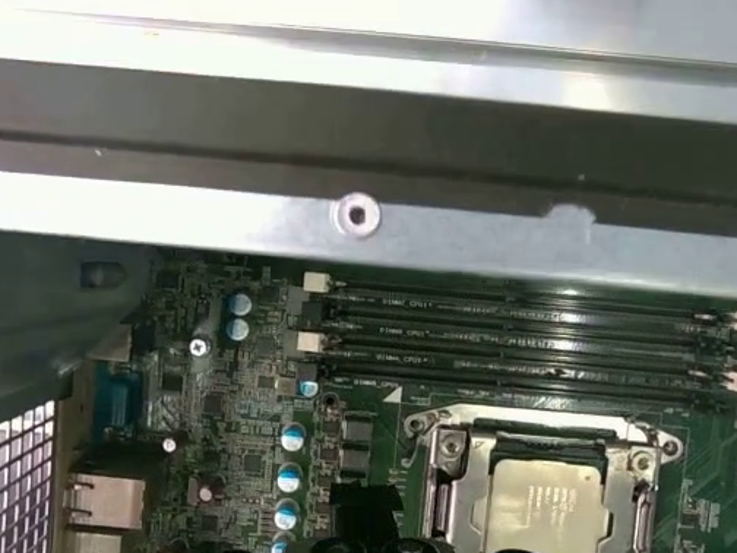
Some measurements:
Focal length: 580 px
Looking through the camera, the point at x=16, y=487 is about fifteen centimetres away.
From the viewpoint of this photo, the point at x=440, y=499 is twenty-one centimetres away.
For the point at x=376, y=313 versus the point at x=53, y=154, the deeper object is the point at x=376, y=313.
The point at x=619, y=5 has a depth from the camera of twenty-four centimetres.
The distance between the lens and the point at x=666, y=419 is twenty-two centimetres.
